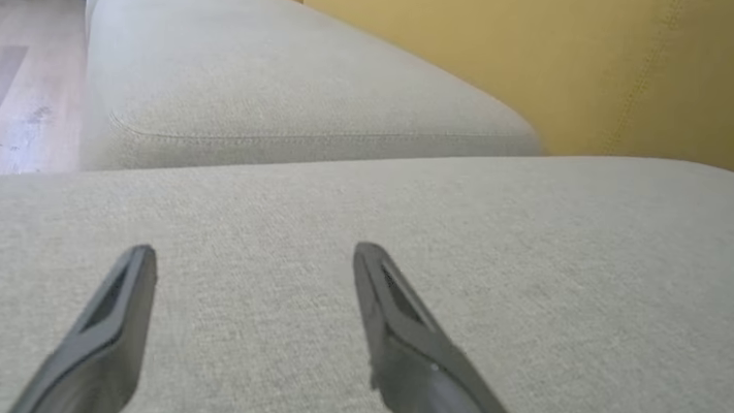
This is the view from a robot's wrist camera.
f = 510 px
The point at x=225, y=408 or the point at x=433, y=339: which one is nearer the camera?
The point at x=433, y=339, by the look of it.
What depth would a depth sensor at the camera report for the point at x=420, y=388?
79 mm.
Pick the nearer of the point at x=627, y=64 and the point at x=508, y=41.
The point at x=627, y=64 is closer.
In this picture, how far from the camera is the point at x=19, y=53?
Somewhere near 1714 mm.
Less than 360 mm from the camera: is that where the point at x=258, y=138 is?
no
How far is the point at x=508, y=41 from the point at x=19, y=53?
I get 1807 mm.
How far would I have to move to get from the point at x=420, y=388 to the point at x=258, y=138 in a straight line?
It's about 458 mm.
